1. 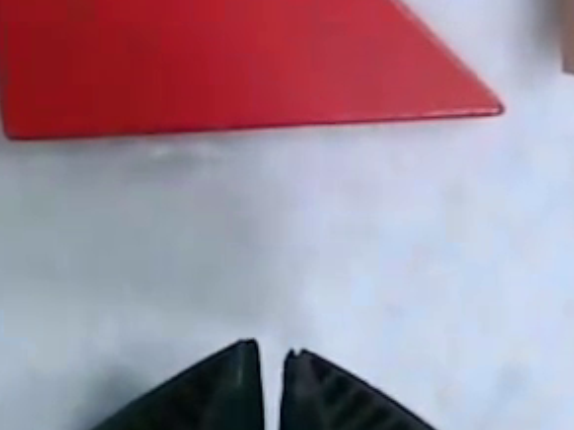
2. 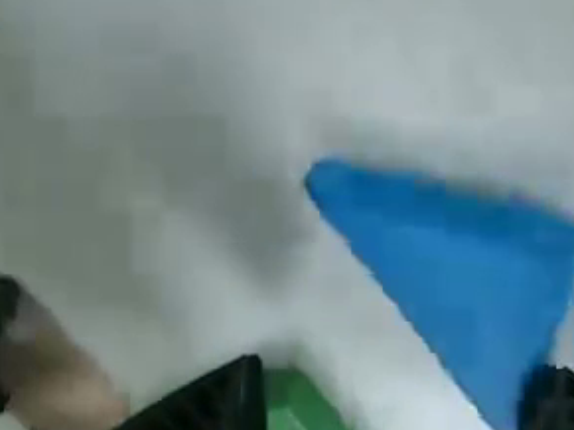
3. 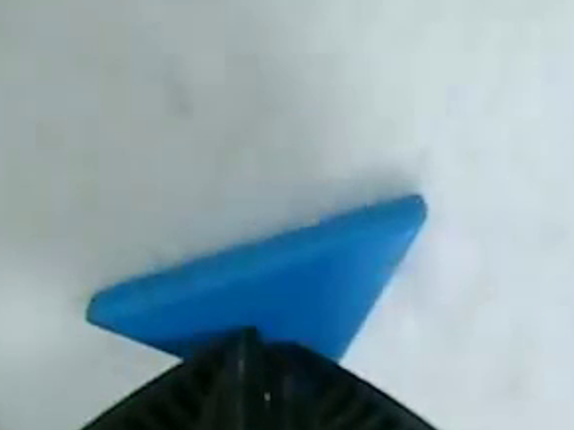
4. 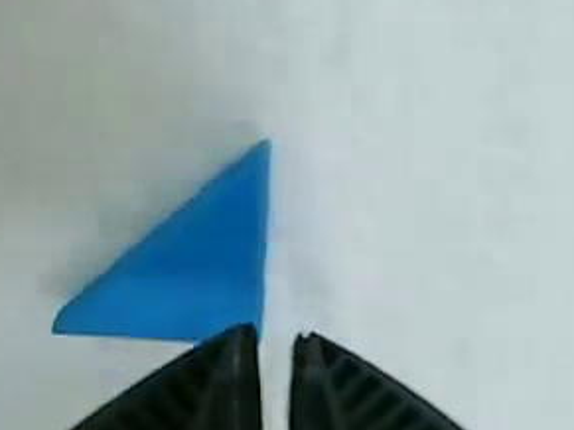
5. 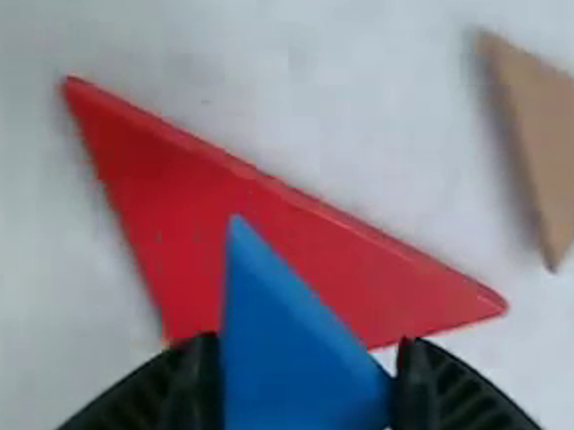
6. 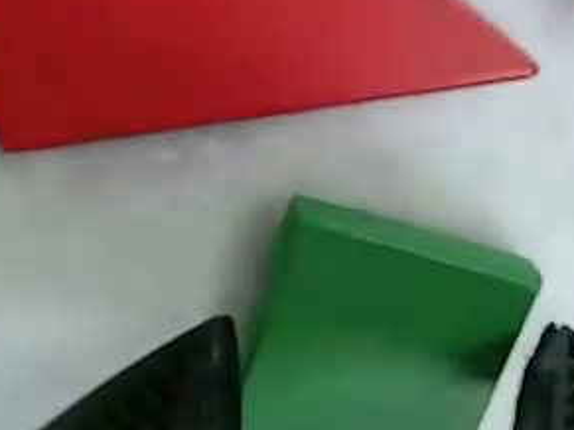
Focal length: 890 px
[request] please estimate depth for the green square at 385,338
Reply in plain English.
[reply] Approximately 11.5cm.
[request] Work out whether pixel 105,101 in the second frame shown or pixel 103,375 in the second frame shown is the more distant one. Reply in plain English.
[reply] That would be pixel 103,375 in the second frame shown.
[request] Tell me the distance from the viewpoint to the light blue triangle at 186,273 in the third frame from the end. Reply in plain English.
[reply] Somewhere near 13.5cm.
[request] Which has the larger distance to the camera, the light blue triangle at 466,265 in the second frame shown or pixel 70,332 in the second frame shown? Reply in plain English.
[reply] The farther one is pixel 70,332 in the second frame shown.
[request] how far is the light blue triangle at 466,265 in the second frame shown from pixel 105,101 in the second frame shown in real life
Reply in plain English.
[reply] Somewhere around 5.1cm.
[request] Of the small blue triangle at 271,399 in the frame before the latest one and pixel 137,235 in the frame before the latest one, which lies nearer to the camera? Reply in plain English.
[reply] The small blue triangle at 271,399 in the frame before the latest one is closer to the camera.
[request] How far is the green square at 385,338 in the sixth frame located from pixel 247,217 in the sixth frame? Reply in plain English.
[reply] 2.5cm
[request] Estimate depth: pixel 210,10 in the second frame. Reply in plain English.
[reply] 10.7cm from the camera.
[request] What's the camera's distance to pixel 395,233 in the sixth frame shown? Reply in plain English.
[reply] Depth: 11.4cm.
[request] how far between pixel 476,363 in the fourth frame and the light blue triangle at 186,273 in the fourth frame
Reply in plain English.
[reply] Close to 4.9cm.
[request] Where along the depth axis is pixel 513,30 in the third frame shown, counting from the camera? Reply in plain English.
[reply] That's 10.6cm.
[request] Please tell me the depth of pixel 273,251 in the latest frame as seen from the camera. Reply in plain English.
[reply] It's roughly 11.9cm from the lens.
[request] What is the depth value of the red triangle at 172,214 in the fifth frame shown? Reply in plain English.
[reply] The camera is 16.8cm from the red triangle at 172,214 in the fifth frame shown.
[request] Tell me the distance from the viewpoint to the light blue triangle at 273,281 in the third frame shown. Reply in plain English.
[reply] It's about 11.6cm away.
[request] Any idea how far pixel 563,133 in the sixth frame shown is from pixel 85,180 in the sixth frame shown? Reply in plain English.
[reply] 6.4cm
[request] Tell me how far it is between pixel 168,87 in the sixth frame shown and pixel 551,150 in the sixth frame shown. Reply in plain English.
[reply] approx 5.1cm
